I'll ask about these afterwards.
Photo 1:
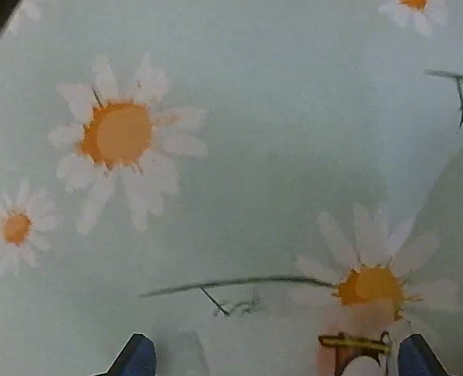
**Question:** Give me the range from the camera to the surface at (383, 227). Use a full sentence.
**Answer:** The distance between the lens and the surface at (383, 227) is 12.4 cm.

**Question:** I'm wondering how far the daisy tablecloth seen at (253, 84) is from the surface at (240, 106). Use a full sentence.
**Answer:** The surface at (240, 106) and the daisy tablecloth seen at (253, 84) are 1.0 cm apart.

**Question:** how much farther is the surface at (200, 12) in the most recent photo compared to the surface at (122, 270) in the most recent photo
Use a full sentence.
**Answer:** Relative to the surface at (122, 270) in the most recent photo, the surface at (200, 12) in the most recent photo is further back by 2.0 cm.

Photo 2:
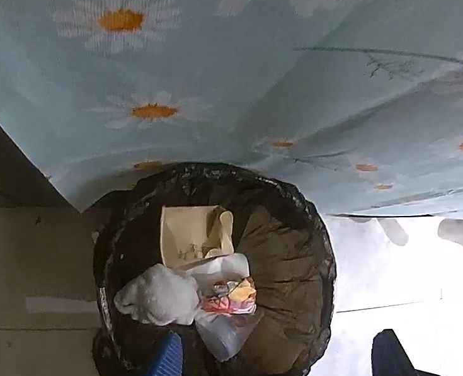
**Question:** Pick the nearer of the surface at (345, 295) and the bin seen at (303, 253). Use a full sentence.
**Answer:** Looking at the surface at (345, 295) and the bin seen at (303, 253), what sits nearer the lens is the bin seen at (303, 253).

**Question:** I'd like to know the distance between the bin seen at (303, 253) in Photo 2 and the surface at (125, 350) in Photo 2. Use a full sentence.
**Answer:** The surface at (125, 350) in Photo 2 lies at a distance from the bin seen at (303, 253) in Photo 2 of about 21.3 cm.

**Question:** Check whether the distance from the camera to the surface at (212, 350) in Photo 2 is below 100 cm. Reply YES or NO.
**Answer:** YES

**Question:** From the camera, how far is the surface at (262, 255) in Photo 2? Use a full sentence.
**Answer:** From where the picture was taken, the surface at (262, 255) in Photo 2 is about 45.0 cm away.

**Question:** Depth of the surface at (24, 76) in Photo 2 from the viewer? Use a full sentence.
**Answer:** The camera is separated from the surface at (24, 76) in Photo 2 by 12.2 cm.

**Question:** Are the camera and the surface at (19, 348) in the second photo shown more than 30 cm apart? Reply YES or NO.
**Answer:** YES

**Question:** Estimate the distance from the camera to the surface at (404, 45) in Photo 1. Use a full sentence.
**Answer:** The distance from the camera to the surface at (404, 45) in Photo 1 comes out to 14.0 cm.

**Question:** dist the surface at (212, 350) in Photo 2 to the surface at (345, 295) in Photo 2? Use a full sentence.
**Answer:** Between the surface at (212, 350) in Photo 2 and the surface at (345, 295) in Photo 2, the distance is 68.8 cm.

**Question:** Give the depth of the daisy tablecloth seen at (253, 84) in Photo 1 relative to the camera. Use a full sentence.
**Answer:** The daisy tablecloth seen at (253, 84) in Photo 1 is at a depth of 13.8 cm.

